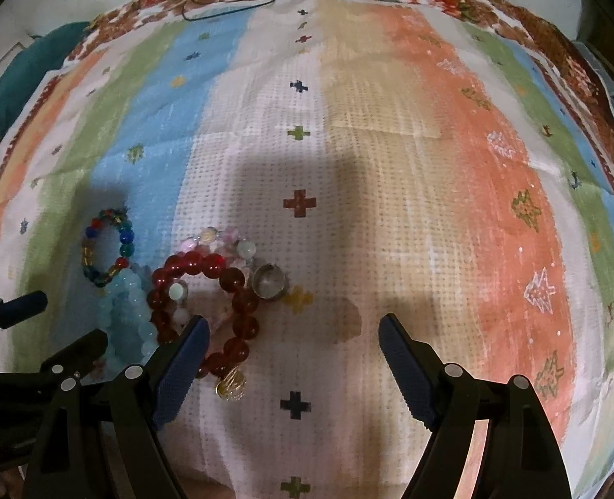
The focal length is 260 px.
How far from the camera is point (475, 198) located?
0.157 meters

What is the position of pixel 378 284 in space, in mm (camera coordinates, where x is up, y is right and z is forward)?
(-19, 40, 138)

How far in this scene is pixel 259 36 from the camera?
0.792 feet

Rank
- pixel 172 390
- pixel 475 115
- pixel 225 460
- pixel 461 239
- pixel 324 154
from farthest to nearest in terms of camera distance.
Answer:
pixel 475 115, pixel 324 154, pixel 461 239, pixel 225 460, pixel 172 390

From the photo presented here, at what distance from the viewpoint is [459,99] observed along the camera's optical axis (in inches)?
7.78

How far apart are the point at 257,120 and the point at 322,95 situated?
0.060m

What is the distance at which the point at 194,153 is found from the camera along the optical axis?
0.570ft

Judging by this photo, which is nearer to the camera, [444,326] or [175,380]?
[175,380]

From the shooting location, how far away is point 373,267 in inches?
5.57

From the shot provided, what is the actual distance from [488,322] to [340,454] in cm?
11.8

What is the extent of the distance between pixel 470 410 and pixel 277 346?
9.8cm

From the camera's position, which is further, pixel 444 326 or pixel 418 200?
pixel 418 200

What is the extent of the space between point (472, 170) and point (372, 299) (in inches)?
5.22

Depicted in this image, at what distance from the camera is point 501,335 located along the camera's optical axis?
0.415ft

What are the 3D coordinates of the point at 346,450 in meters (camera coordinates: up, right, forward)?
(-0.107, 0.022, 0.106)

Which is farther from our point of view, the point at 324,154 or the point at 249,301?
the point at 324,154

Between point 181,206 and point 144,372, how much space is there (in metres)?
0.123

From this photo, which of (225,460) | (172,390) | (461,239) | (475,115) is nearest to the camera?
(172,390)

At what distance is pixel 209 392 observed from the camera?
0.119 m

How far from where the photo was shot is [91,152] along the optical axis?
189mm

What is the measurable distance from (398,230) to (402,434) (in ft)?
0.390

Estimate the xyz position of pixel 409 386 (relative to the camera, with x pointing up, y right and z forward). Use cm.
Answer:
(-4.7, 3.6, 7.6)

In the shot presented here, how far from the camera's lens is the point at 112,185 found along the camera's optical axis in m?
0.171
